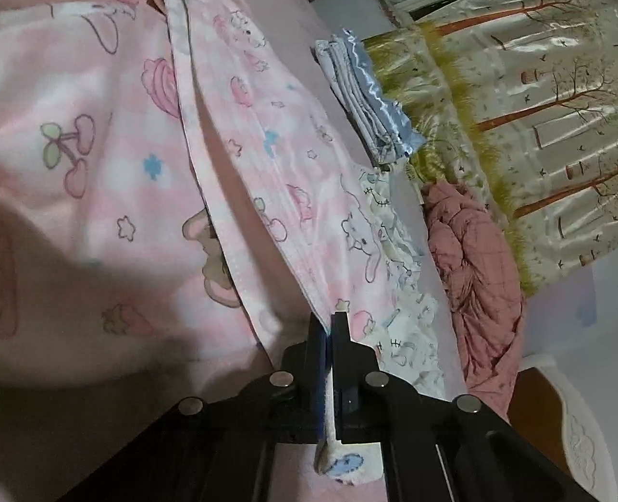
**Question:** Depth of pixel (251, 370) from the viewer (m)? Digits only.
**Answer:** 0.112

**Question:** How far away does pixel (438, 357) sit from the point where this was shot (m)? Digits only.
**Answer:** 0.488

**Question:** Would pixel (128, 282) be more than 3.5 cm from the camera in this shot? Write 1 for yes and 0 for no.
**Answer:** 1

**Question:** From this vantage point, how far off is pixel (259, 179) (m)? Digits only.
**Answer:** 0.117

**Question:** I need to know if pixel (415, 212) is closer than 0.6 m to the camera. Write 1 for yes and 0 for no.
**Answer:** 0

